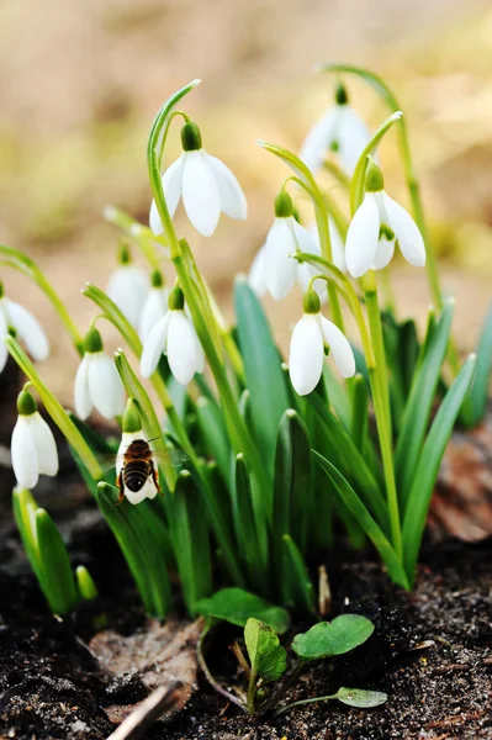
How far is the small green seedling located at <278, 655> from the flower stalk arching located at <56, 411>? Use a full sentence. The vector from the small green seedling located at <278, 655> to the flower stalk arching located at <56, 411> has a length of 8.3 cm.
How far is the green leaf located at <432, 466> from the white petal located at <200, 194>? Use a full sentence. The vector from the green leaf located at <432, 466> to the white petal located at <200, 194> has a length of 10.0 cm.
How far is the white flower located at <200, 188> from point <491, 333>? Use a full sentence. The vector from the white flower located at <200, 188> to point <491, 333> has a length of 14.0 cm.
How far is point <196, 587> from point <196, 189>? Use a full sentence. The vector from point <196, 587> to point <196, 189> has a length of 11.4 cm.
am i right that point <196, 587> is further from camera than the white flower located at <200, 188>
Return a boolean. True
Is the white petal located at <200, 194> more remote from the camera than the green leaf located at <432, 466>? Return a boolean. False
